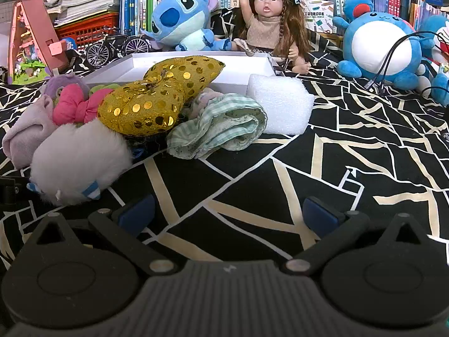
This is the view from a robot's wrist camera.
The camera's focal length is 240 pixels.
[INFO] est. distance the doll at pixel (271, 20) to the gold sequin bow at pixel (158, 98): 43.6 centimeters
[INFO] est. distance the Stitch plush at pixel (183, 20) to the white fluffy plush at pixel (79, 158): 42.4 centimeters
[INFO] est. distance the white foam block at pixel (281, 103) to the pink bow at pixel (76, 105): 20.4 centimeters
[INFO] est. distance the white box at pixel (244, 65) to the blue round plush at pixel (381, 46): 31.1 centimeters
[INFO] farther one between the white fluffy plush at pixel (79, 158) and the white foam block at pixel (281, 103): The white foam block
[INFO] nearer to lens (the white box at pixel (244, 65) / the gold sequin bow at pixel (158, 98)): The gold sequin bow
